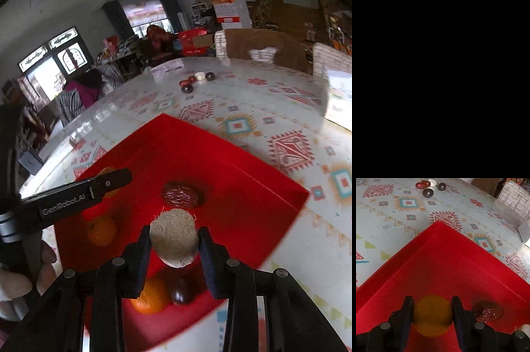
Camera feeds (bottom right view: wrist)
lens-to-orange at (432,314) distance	9.8 centimeters
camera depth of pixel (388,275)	14.1 centimeters
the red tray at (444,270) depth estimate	18.5 centimeters
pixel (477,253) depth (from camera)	19.9 centimeters
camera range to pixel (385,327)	7.1 centimeters
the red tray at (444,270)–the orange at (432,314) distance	9.3 centimeters
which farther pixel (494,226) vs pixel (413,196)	pixel (494,226)
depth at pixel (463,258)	21.1 centimeters
